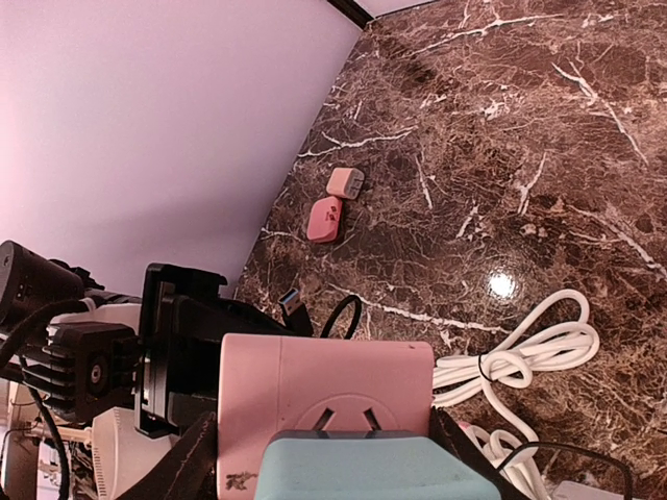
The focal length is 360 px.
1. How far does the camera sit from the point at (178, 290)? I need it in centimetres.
19.6
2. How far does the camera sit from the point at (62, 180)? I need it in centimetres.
50.7
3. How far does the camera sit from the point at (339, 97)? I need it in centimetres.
64.3
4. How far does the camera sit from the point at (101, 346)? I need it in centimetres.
11.6
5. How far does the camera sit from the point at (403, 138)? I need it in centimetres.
46.7
